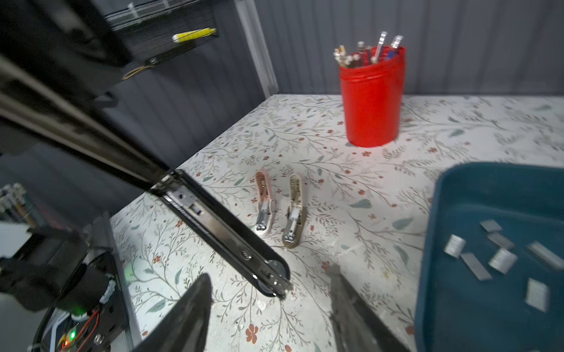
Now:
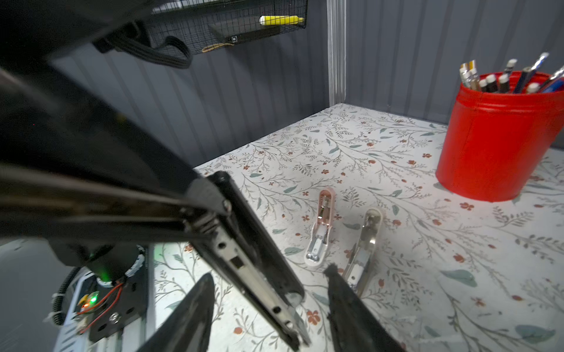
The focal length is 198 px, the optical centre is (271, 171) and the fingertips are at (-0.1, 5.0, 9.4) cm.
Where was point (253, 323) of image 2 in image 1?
[222, 292]
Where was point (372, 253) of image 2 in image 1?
[301, 208]
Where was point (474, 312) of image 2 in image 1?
[370, 224]
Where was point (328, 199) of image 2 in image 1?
[264, 179]
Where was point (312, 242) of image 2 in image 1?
[259, 216]
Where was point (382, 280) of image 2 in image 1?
[313, 226]
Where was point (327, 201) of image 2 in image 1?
[264, 180]
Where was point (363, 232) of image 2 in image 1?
[293, 195]
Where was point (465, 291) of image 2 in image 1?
[365, 213]
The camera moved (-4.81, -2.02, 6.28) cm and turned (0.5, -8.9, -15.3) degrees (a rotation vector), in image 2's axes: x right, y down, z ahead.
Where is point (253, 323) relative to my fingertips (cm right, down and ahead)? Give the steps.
Same point in image 1: (222, 292)
Lens distortion: small
With the camera's turn undone = (222, 292) rotated by (-0.5, 8.9, 15.3) degrees = (224, 277)
Parallax in y = 277 - 323 = -46 px
Pixels from centre = 277 - 171 = 106 px
Depth = (focal length · move down - pixels from centre · move ahead) / parallax = (198 · (-2.02) - 106 · 6.28) / (-46) = (-399.96 - 665.68) / (-46) = -1065.64 / (-46) = 23.2 cm
Right of the camera ≈ -2.1 cm
Down from the camera ≈ 16.7 cm
Offset = (right, down, depth) - fingertips = (-2.1, 16.7, 23.2) - (-0.1, 5.0, 9.4) = (-2.0, 11.7, 13.8) cm
If I closed now, would that point be between the fingertips? no
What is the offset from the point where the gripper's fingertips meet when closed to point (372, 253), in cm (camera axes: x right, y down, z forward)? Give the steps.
Same point in image 1: (301, 208)
Lens distortion: small
With the camera's turn undone = (301, 208) rotated by (-0.5, 8.9, 15.3) degrees = (322, 222)
Parallax in x = 322 - 372 = -50 px
Pixels from centre = 322 - 271 = 51 px
Depth = (focal length · move right - pixels from centre · move ahead) / parallax = (198 · (-4.81) - 51 · 6.28) / (-50) = (-952.38 - 320.28) / (-50) = -1272.66 / (-50) = 25.5 cm
Right of the camera ≈ 13.1 cm
Down from the camera ≈ 9.9 cm
Offset = (right, down, depth) - fingertips = (13.1, 9.9, 25.5) - (-0.1, 5.0, 9.4) = (13.2, 4.9, 16.1) cm
If I closed now, would that point be between the fingertips? no
